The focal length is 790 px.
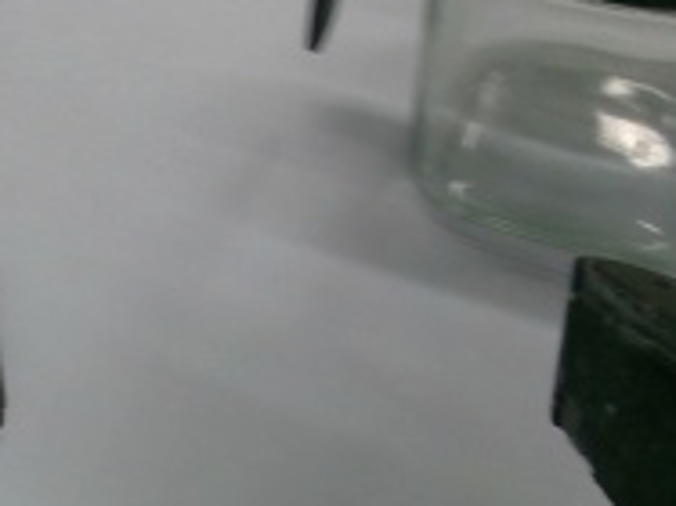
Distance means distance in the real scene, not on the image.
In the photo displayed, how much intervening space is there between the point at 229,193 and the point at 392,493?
0.086 metres

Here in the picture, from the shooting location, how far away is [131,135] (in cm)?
21.3

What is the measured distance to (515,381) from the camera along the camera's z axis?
0.169 meters

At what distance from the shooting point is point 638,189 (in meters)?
0.201

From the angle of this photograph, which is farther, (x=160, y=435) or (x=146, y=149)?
(x=146, y=149)

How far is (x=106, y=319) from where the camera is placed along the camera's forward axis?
17.6 centimetres

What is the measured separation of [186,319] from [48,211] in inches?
2.03

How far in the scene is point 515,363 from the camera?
17.2 cm

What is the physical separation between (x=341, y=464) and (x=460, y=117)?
10.3 cm

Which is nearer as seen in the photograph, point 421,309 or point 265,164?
point 421,309

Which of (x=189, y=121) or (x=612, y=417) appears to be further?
(x=189, y=121)

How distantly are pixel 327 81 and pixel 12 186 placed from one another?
92 mm

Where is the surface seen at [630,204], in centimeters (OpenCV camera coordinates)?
(6.8, -1.1, 19.8)

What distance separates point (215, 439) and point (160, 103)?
106mm

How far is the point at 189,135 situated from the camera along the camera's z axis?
8.40 inches

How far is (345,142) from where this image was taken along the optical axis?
0.211 meters

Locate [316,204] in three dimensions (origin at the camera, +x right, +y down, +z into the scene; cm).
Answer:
(-0.6, -1.2, 19.8)

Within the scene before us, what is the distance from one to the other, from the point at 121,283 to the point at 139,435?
4.0 centimetres

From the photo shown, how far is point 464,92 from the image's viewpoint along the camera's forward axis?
0.223m

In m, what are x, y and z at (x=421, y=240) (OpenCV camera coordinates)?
(0.019, -0.003, 0.192)

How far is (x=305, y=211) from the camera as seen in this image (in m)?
0.197

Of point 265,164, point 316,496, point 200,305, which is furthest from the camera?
point 265,164

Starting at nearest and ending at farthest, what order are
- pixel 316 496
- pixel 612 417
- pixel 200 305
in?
pixel 612 417 → pixel 316 496 → pixel 200 305
